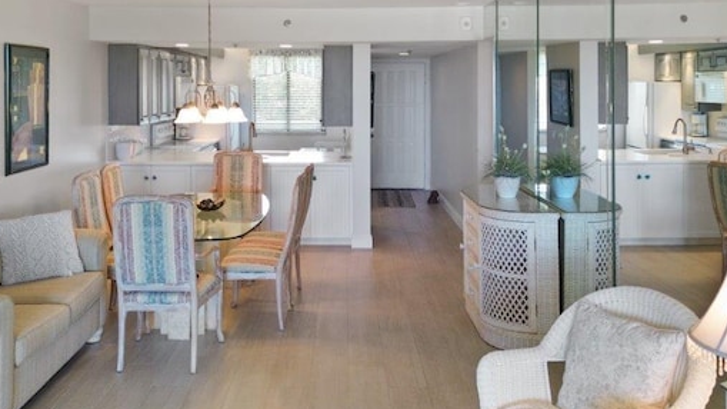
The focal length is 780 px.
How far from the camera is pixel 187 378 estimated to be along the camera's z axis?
14.0 ft

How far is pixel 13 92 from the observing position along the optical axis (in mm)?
5346

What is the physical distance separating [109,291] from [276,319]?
1.23m

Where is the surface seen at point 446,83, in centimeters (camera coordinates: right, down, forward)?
(106, -155, 1004)

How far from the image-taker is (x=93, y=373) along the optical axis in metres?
4.32

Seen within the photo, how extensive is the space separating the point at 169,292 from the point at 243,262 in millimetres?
814

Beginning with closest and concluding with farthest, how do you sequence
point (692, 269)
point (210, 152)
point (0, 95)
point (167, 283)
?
point (692, 269) → point (167, 283) → point (0, 95) → point (210, 152)

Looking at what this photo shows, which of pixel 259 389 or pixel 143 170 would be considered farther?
pixel 143 170

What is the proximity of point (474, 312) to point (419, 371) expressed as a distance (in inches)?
34.6

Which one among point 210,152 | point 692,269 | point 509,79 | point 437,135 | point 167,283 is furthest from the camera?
point 437,135

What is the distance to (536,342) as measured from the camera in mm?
4602

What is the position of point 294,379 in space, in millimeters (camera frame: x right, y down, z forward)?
(-375, 953, 4286)

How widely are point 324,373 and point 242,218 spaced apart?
1.40m

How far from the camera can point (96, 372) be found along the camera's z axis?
4.34 meters

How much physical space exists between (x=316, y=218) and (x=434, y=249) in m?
1.21

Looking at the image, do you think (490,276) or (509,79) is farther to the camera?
(509,79)

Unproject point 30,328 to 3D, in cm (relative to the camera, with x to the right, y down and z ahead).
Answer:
(-159, 59, 370)

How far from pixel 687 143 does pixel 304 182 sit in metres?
2.73

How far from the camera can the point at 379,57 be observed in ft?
37.3

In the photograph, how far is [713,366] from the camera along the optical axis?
244 cm

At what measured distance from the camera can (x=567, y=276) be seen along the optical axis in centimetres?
457

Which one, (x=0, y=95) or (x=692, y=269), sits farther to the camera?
(x=0, y=95)

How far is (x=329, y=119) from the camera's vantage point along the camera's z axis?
771 centimetres
